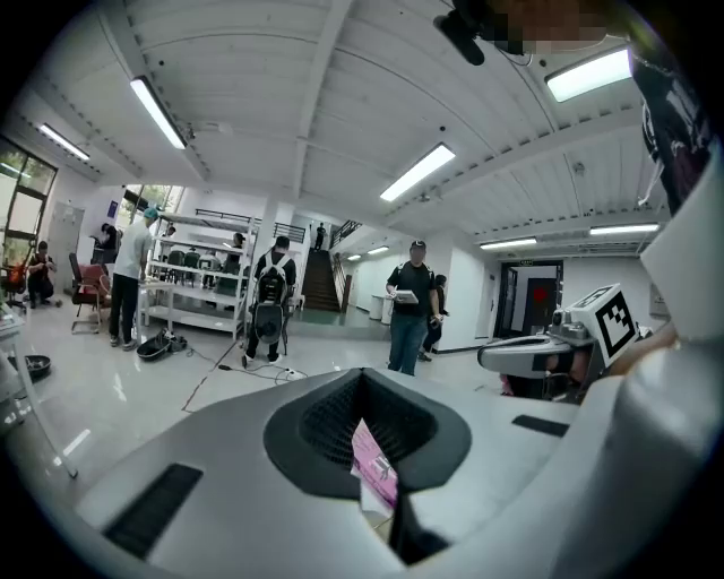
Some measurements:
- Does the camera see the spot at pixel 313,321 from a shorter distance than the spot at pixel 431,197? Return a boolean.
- false
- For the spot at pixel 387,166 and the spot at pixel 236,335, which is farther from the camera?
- Farther: the spot at pixel 236,335
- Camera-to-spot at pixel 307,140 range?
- Its depth is about 5.0 ft.
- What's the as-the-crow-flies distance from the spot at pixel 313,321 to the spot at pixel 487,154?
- Roughly 13.4 ft.
